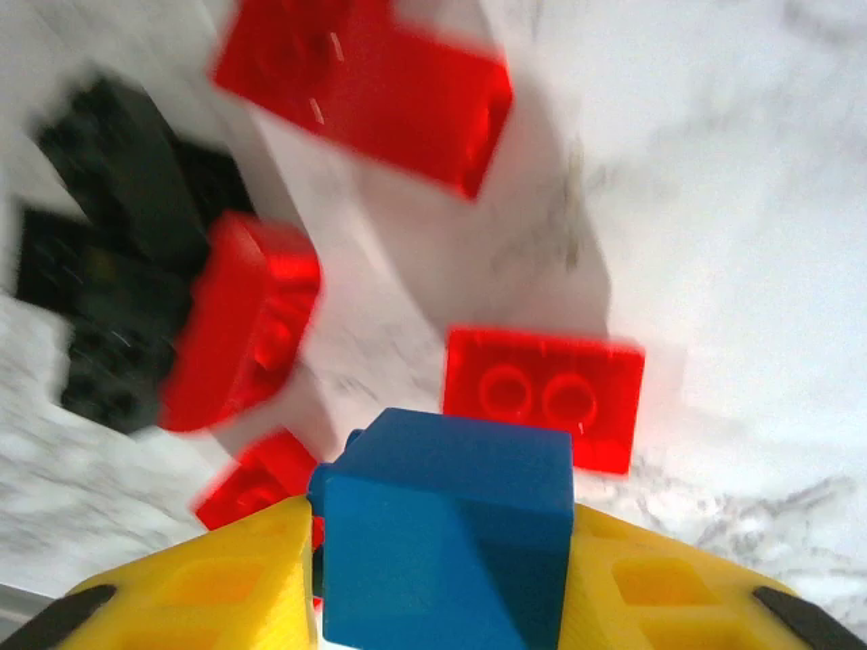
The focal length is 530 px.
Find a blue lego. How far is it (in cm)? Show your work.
Position in the image: (447, 511)
Endpoints: (327, 529), (571, 529)
Size in pixels = 571 - 327 = 244 px
Real size ≈ 3.7 cm
Distance = focal length · real size / size in pixels = 530 · 3.7 / 244 = 8.0 cm
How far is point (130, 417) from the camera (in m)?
0.165
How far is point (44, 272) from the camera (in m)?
0.163
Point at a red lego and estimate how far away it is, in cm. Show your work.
Position in the image: (576, 386)
Endpoints: (445, 383), (635, 411)
Size in pixels = √((635 - 445)² + (411 - 383)²) = 192 px
Real size ≈ 4.7 cm
Distance = focal length · real size / size in pixels = 530 · 4.7 / 192 = 13.0 cm
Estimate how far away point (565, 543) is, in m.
0.075
